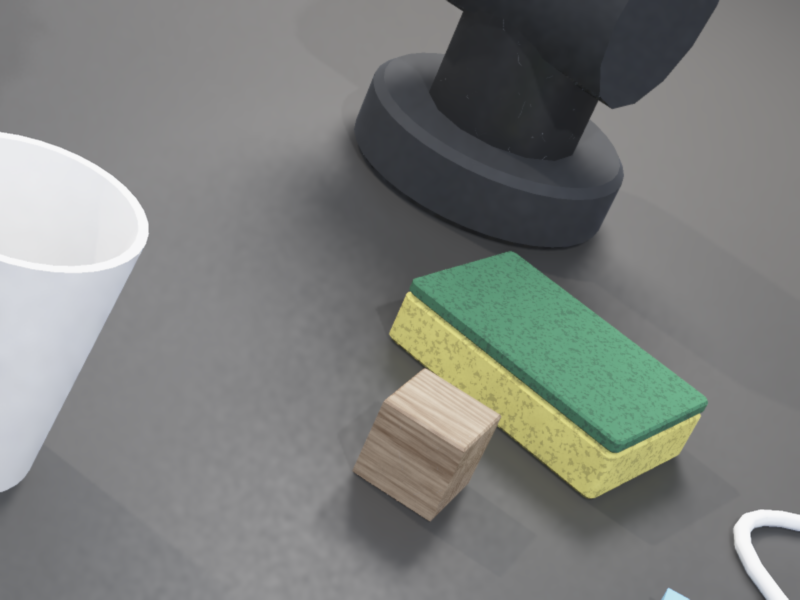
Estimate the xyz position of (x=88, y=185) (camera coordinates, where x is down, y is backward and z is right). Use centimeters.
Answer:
(-3.6, -53.7, -9.7)

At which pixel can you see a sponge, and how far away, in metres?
[548, 371], 0.668 metres

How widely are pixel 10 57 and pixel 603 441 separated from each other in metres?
0.333

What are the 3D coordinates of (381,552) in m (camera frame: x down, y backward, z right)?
(0.085, -0.585, -0.006)

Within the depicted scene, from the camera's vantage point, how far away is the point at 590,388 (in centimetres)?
66.9

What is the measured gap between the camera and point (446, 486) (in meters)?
0.601

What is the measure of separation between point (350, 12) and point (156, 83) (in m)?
0.200

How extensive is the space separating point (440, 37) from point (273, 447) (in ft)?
1.482

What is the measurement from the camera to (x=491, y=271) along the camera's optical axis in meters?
0.720

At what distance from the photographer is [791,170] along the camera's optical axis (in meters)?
1.040

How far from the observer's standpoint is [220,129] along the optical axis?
805 mm

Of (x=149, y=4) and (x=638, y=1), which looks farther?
(x=149, y=4)

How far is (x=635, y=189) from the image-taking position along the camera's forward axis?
927 mm

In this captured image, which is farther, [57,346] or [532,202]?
[532,202]

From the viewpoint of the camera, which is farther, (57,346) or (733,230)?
(733,230)

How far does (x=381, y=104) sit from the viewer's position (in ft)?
2.685

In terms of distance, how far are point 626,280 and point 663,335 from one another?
44mm

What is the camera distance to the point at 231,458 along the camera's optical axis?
598mm
